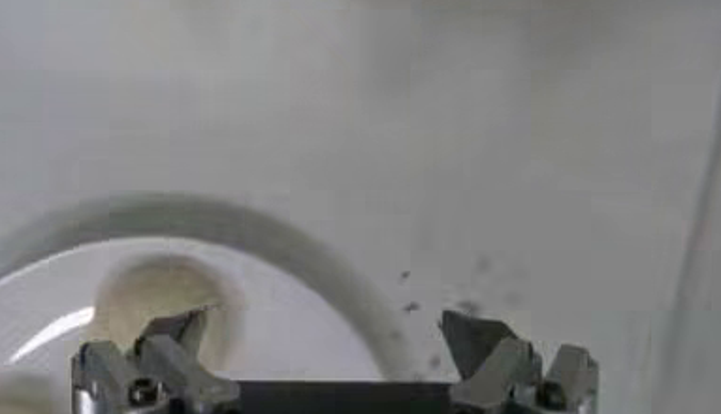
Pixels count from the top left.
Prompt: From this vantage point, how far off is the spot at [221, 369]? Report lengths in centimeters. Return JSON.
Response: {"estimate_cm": 38.0}

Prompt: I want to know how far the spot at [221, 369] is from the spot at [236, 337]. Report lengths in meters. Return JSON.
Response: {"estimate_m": 0.022}

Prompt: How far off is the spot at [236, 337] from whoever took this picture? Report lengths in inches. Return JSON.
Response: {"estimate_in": 15.0}

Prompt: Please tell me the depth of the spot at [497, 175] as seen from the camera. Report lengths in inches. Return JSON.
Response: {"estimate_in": 16.9}

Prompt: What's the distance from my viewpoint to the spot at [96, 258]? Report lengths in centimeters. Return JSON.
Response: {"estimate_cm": 34.2}

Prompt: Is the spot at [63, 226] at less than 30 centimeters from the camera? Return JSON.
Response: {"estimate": false}

